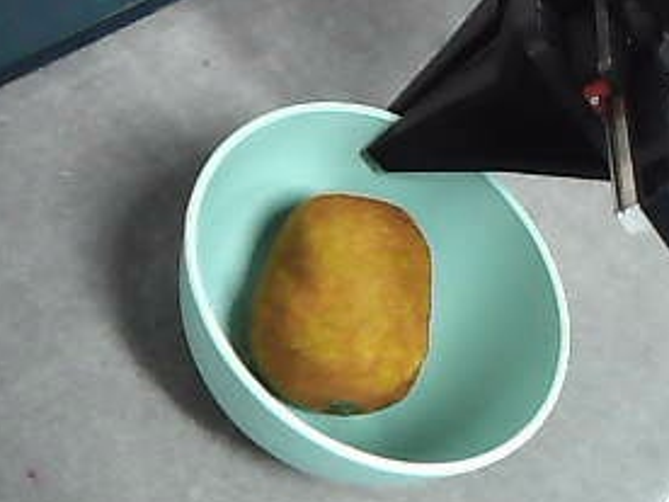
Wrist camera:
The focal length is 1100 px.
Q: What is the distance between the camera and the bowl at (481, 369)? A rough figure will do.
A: 34 cm
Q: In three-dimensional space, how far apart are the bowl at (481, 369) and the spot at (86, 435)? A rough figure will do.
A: 12 cm
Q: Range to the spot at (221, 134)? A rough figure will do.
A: 39 cm
